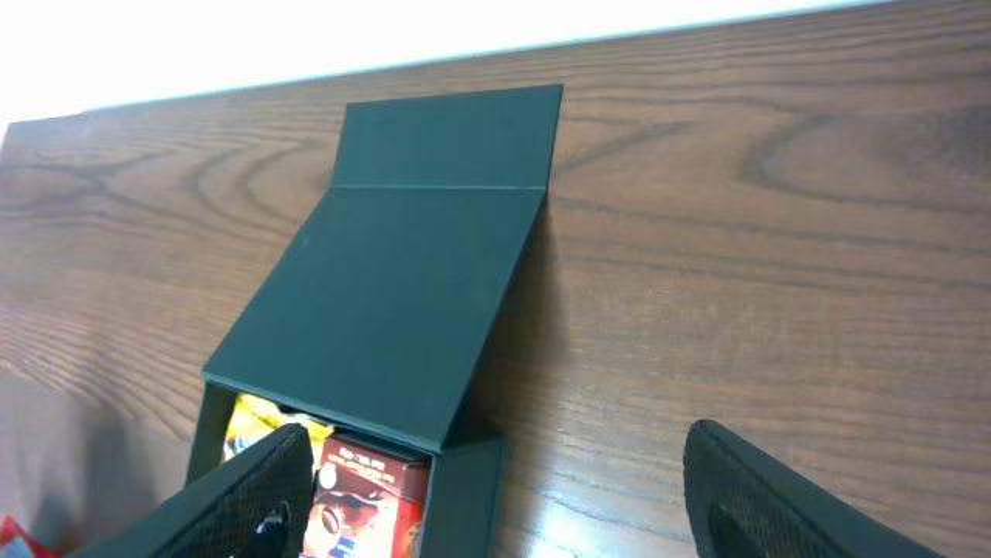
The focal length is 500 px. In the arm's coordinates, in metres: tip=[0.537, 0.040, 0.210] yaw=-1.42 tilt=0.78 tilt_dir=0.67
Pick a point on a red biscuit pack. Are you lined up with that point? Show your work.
Red biscuit pack: pixel (366, 513)
Spot straight below the gripper: (662, 415)
Error right in the picture ≈ -0.142 m
Error up in the picture ≈ -0.050 m
Picture right, in the arm's axes = (cos(yaw), sin(yaw)) = (cos(-1.42), sin(-1.42)) = (0.150, -0.989)
Picture up, in the arm's axes = (-sin(yaw), cos(yaw)) = (0.989, 0.150)
Move = error right × picture right + error up × picture up = -0.142 × (0.150, -0.989) + (-0.050) × (0.989, 0.150) = (-0.071, 0.133) m
Goal = tip + move = (0.537, 0.040) + (-0.071, 0.133) = (0.466, 0.173) m
Length of the move = √((-0.071)² + 0.133²) = 0.151 m
Lined up (within 0.02 m)? 0.151 ≥ 0.02, so no
